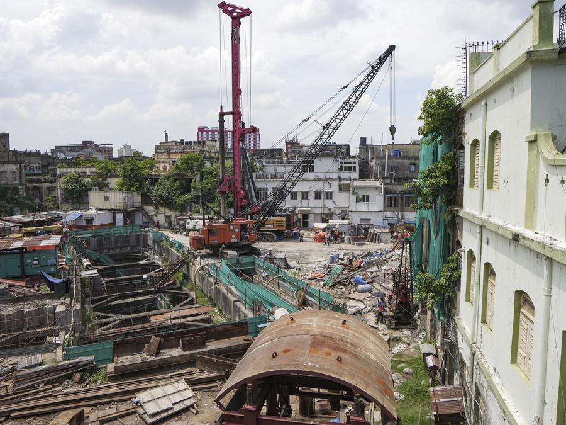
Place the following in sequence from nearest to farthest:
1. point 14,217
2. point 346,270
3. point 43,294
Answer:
point 43,294 < point 346,270 < point 14,217

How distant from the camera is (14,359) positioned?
1519cm

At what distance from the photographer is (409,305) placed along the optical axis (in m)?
18.8

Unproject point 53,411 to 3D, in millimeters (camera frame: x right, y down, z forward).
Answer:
(-6168, 5371, 12436)

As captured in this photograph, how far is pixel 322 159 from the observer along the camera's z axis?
48.9m

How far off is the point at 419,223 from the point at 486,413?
372 inches

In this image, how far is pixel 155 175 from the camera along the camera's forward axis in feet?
188

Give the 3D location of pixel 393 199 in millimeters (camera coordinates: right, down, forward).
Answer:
(11117, -1258, 43703)

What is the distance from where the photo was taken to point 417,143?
62638 millimetres

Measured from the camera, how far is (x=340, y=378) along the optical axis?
6.76 metres

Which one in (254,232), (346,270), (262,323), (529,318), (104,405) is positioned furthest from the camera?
(254,232)

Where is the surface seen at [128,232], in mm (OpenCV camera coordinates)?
(-14123, 1792, 41871)

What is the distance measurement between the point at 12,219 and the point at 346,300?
3021 centimetres

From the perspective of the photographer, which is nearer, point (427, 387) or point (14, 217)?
point (427, 387)

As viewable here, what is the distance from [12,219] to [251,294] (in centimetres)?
2797

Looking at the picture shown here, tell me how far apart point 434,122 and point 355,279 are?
13.4 m

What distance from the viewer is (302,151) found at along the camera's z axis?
2586 inches

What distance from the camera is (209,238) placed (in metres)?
30.7

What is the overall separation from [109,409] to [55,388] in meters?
2.41

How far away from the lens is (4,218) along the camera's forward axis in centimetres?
3940

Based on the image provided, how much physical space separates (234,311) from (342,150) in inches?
1813

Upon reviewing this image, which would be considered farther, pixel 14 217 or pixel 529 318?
pixel 14 217
